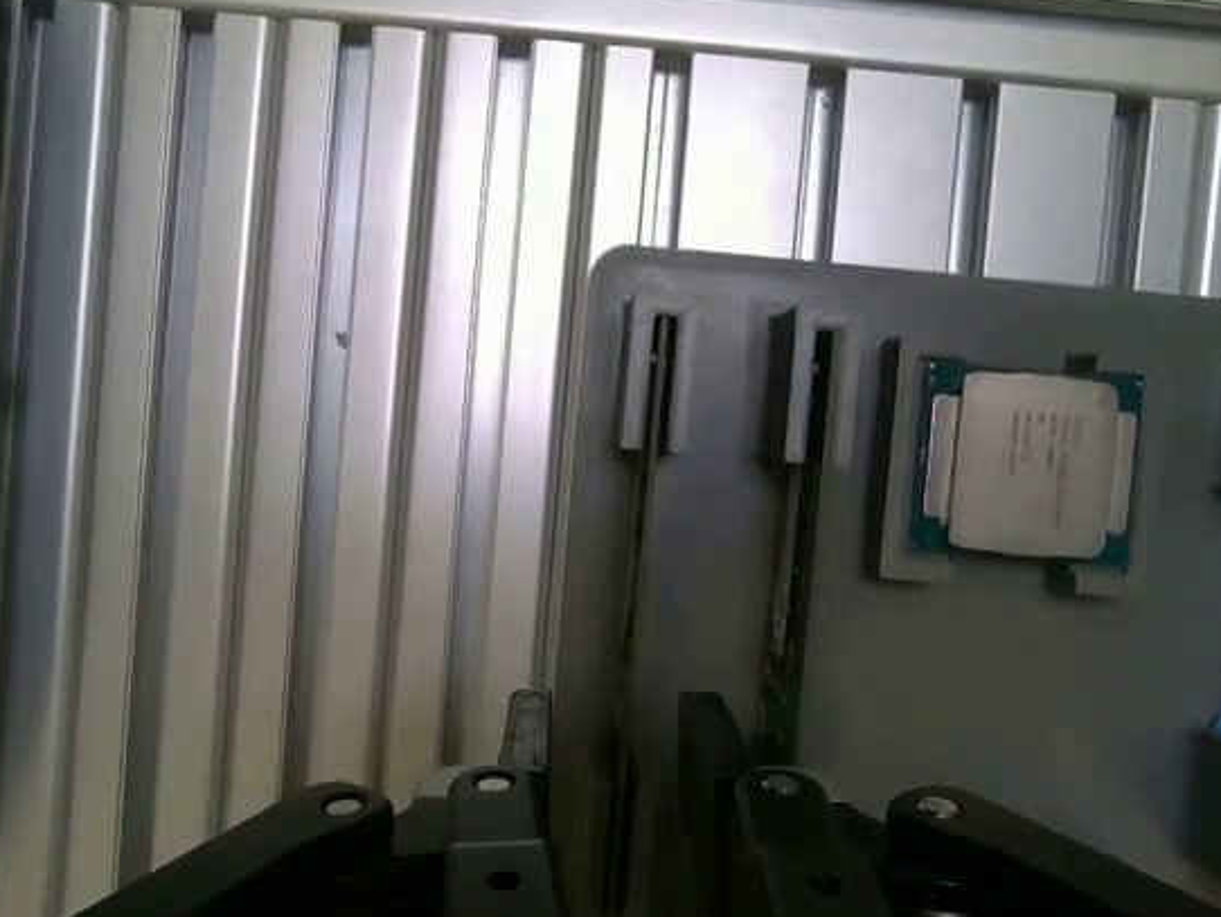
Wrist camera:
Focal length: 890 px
Prompt: distance from camera to the grey holder located at (1003, 767)? I need it in cm.
Response: 22.0 centimetres

Prompt: depth from camera for the ram located at (634, 575)
I need it in cm.
Response: 21.7 centimetres

Prompt: Would a ruler show the processor as wider than 3.4 centimetres? Answer yes or no.
Response: yes

